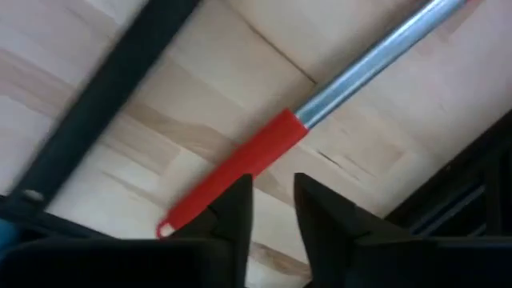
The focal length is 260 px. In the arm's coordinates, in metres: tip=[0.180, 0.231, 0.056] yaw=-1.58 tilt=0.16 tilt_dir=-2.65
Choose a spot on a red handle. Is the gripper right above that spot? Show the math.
Red handle: at (283, 132)
Where the gripper would land: (264, 125)
Gap right in the image ≈ 0.012 m
Gap up in the image ≈ -0.002 m
Image right, in the arm's axes = (cos(yaw), sin(yaw)) = (cos(-1.58), sin(-1.58)) = (-0.009, -1.000)
Image up, in the arm's axes = (-sin(yaw), cos(yaw)) = (1.000, -0.009)
Move = gap right × image right + gap up × image up = 0.012 × (-0.009, -1.000) + (-0.002) × (1.000, -0.009) = (-0.002, -0.012) m
New position = tip + move = (0.180, 0.231) + (-0.002, -0.012) = (0.178, 0.219) m
Distance to move = √((-0.002)² + (-0.012)²) = 0.012 m
Lined up (within 0.02 m)? 0.012 < 0.02, so yes
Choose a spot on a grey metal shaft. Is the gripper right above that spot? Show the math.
Grey metal shaft: at (340, 85)
Where the gripper would land: (264, 125)
Gap right in the image ≈ 0.045 m
Gap up in the image ≈ 0.025 m
Image right, in the arm's axes = (cos(yaw), sin(yaw)) = (cos(-1.58), sin(-1.58)) = (-0.009, -1.000)
Image up, in the arm's axes = (-sin(yaw), cos(yaw)) = (1.000, -0.009)
Move = gap right × image right + gap up × image up = 0.045 × (-0.009, -1.000) + 0.025 × (1.000, -0.009) = (0.025, -0.045) m
New position = tip + move = (0.180, 0.231) + (0.025, -0.045) = (0.205, 0.186) m
Distance to move = √(0.025² + (-0.045)²) = 0.051 m
Lined up (within 0.02 m)? 0.051 ≥ 0.02, so no
